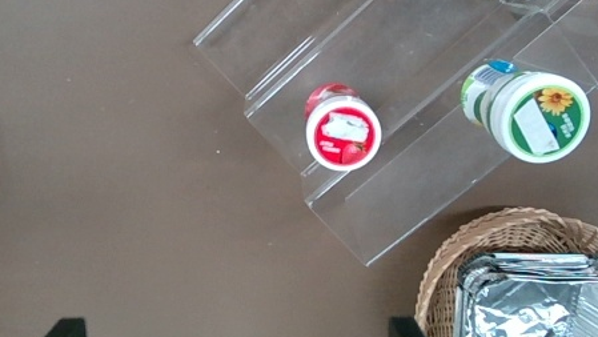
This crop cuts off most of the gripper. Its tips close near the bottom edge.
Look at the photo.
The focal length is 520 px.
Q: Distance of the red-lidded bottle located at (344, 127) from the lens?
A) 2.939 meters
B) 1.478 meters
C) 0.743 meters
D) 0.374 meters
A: D
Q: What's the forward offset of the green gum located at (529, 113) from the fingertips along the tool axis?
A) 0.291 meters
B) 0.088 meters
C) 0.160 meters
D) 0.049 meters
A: C
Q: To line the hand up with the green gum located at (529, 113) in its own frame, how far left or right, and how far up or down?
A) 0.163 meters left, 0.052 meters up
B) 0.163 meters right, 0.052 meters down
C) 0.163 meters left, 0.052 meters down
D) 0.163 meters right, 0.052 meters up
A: D
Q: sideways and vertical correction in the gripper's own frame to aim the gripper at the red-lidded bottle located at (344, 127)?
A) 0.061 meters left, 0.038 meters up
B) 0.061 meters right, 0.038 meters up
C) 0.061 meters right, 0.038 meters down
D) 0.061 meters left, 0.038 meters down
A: B
